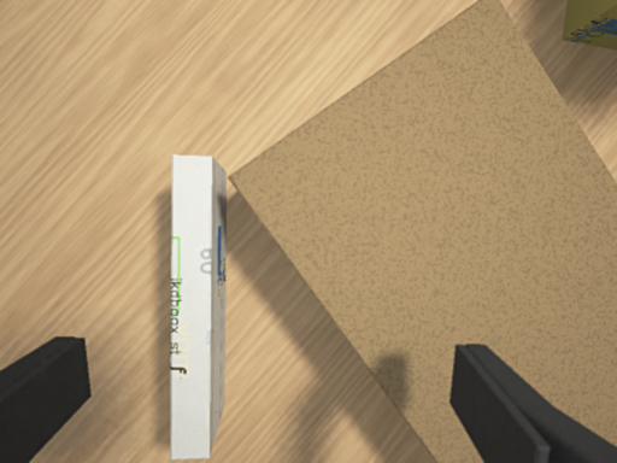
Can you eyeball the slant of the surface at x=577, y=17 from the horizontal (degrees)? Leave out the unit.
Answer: 90
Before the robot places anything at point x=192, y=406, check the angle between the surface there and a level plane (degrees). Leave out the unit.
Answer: 0
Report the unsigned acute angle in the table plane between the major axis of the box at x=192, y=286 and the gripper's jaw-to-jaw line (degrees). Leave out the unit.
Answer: 90
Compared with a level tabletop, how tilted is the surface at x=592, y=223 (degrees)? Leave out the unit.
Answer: 0
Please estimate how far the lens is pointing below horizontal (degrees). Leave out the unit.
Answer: 85
